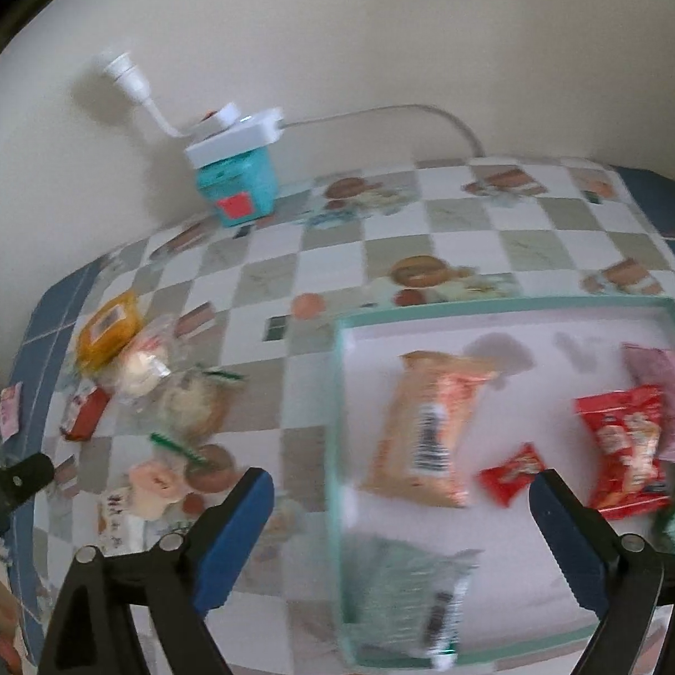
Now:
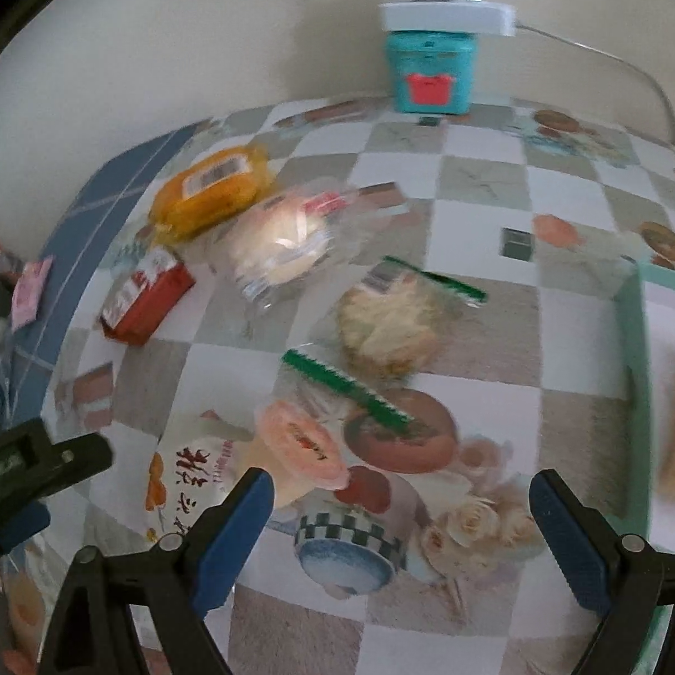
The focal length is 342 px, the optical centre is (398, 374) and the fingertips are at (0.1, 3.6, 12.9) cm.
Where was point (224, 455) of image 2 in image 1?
[129, 494]
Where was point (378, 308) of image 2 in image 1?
[184, 401]
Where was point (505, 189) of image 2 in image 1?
[277, 282]
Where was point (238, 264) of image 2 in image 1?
[119, 389]
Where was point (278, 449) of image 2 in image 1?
[140, 485]
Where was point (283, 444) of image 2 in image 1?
[143, 482]
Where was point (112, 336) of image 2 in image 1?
[70, 439]
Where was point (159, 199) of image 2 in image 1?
[80, 341]
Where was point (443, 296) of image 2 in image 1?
[215, 385]
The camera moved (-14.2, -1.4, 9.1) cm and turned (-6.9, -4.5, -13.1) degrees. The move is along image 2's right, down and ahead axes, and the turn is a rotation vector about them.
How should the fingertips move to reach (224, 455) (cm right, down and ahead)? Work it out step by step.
In image 1: (129, 494)
Lens distortion: too large to triangulate
Depth by eye ≈ 13.9 cm
Right of the camera ≈ -8.0 cm
Down from the camera ≈ 3.7 cm
Offset = (right, down, depth) - fingertips = (-8.0, 3.7, 13.9) - (0.1, 3.6, 12.9) = (-8.1, 0.1, 1.0) cm
Would closing now pinch that exact spot? no
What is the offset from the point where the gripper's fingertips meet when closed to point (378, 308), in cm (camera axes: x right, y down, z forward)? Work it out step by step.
In image 1: (184, 401)
Lens distortion: too large to triangulate
Depth by eye ≈ 15.8 cm
Right of the camera = (x - centre x) * depth / focal length = (378 - 398) * 15.8 / 342 = -0.9 cm
Down from the camera = (y - centre y) * depth / focal length = (308 - 374) * 15.8 / 342 = -3.0 cm
Offset = (right, down, depth) - fingertips = (-0.9, -3.0, 15.8) - (0.1, 3.6, 12.9) = (-1.0, -6.6, 2.9) cm
Would closing now pinch that exact spot? no
